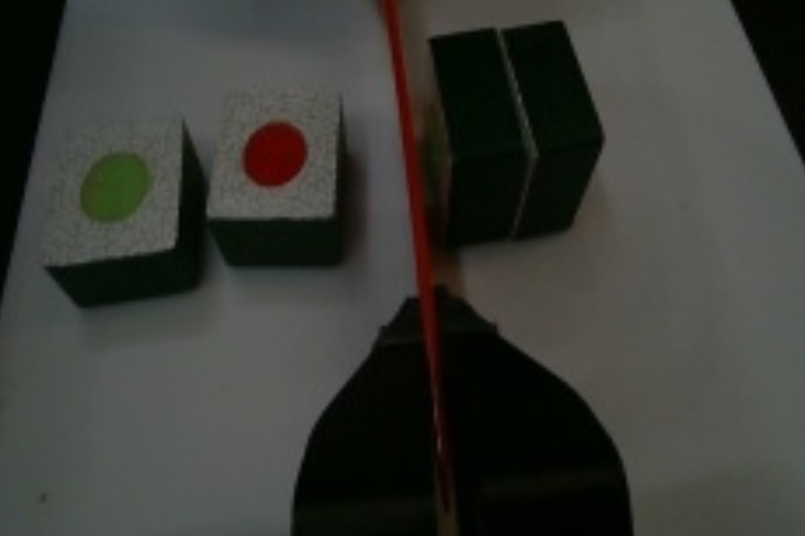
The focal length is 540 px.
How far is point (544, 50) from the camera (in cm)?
15.5
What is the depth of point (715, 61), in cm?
20.2
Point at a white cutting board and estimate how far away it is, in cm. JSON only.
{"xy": [131, 478], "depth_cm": 14.4}
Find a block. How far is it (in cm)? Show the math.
Position in the image: (278, 180)
Edge pixels: (211, 178), (341, 178)
Size in pixels = 341 − 211 = 130 px
Real size ≈ 3.7 cm
Depth = focal length × real size ÷ size in pixels = 540 × 3.7 ÷ 130 = 15.4 cm
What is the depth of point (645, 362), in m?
0.159
